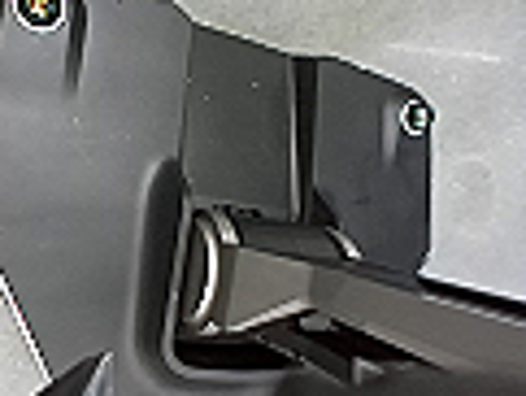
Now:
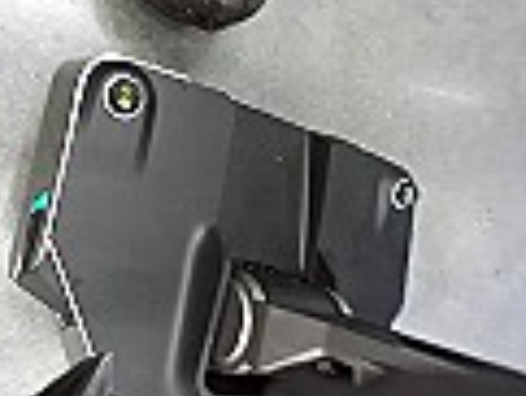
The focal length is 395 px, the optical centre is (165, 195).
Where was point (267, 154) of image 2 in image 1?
[239, 81]
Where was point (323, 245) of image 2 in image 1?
[320, 182]
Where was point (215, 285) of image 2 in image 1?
[175, 229]
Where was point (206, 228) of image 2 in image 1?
[162, 162]
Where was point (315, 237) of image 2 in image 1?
[309, 173]
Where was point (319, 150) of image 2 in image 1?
[305, 74]
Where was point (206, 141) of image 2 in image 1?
[153, 58]
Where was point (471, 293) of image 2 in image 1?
[516, 253]
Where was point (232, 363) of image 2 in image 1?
[200, 322]
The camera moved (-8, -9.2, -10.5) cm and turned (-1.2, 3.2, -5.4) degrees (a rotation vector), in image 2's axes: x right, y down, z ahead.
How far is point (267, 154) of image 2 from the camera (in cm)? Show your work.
Same point in image 1: (239, 81)
Lens distortion: small
Without the rotation = (239, 81) rotated by (1.2, -3.2, 5.4) degrees = (227, 80)
Parallax in y = 80 - 154 = -74 px
Pixels from centre = 80 - 195 = -115 px
Depth = (focal length * move down - pixels from centre * move ahead) / parallax = (395 * (-9.2) - (-115) * (-10.5)) / (-74) = (-3634 - 1207.5) / (-74) = -4841.5 / (-74) = 65.4 cm
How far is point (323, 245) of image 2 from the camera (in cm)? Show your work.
Same point in image 1: (320, 182)
Lens distortion: small
Without the rotation = (320, 182) rotated by (1.2, -3.2, 5.4) degrees = (296, 187)
Parallax in y = 187 - 245 = -58 px
Pixels from centre = 187 - 195 = -8 px
Depth = (focal length * move down - pixels from centre * move ahead) / parallax = (395 * (-9.2) - (-8) * (-10.5)) / (-58) = (-3634 - 84) / (-58) = -3718 / (-58) = 64.1 cm
